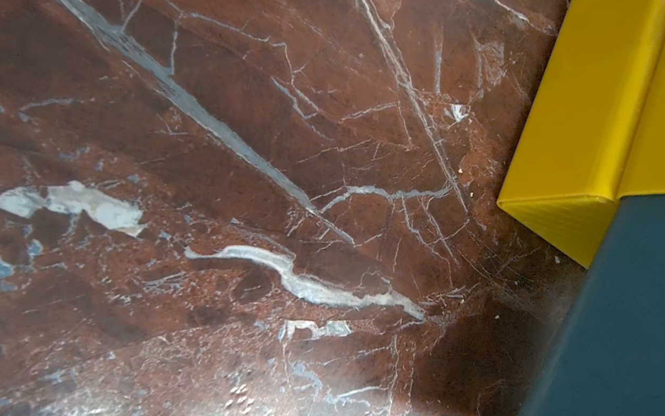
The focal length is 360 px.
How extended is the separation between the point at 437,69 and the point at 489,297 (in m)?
0.135

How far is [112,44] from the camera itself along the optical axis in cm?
16.3

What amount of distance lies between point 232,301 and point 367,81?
0.404 ft

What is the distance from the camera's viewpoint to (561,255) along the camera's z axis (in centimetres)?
23.2

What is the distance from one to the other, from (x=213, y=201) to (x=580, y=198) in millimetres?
169

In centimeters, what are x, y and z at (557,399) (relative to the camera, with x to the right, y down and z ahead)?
(9.1, 7.2, 12.8)

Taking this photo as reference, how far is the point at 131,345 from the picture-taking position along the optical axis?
0.160m

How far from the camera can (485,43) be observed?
0.218 meters

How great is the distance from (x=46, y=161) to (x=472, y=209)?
0.202 metres

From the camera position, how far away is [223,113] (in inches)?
6.82

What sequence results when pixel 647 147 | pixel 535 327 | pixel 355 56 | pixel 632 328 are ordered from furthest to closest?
pixel 535 327
pixel 355 56
pixel 647 147
pixel 632 328

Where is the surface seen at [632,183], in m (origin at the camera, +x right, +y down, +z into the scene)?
(0.130, -0.010, 0.137)

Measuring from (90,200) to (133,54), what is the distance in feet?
0.189

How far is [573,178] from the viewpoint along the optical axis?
0.525 ft

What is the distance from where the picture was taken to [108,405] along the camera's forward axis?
157 millimetres

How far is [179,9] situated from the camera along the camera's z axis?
0.170 m

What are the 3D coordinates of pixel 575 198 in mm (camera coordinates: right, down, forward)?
(116, -5, 156)

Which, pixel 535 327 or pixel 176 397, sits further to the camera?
pixel 535 327

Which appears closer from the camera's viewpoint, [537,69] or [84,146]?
[84,146]

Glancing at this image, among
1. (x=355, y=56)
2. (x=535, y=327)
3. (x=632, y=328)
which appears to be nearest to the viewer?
(x=632, y=328)

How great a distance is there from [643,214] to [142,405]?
0.221m

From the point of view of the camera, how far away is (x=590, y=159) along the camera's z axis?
0.507ft

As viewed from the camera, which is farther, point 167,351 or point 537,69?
point 537,69
